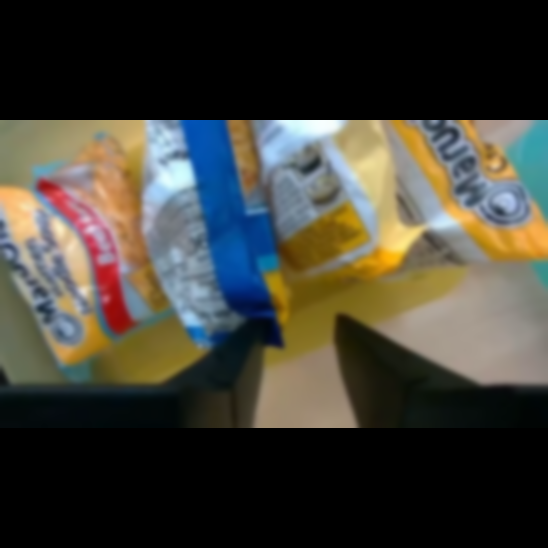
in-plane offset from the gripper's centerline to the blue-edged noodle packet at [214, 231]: left by 31 millimeters, up by 38 millimeters
